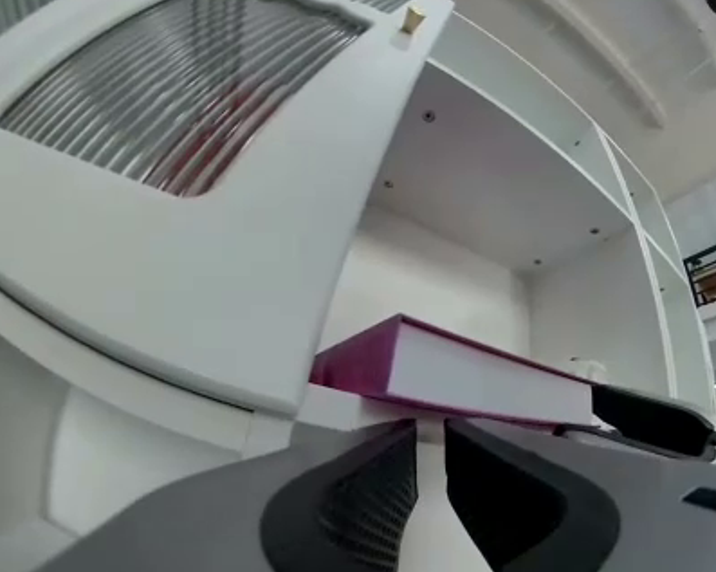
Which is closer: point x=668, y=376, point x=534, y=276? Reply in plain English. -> Measured from the camera, the closer of point x=668, y=376 and point x=534, y=276 is point x=668, y=376.
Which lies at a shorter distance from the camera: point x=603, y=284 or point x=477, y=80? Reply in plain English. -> Of point x=477, y=80 and point x=603, y=284, the one nearer the lens is point x=603, y=284.
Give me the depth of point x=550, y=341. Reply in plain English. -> In camera coordinates, point x=550, y=341 has a depth of 37.7 cm.
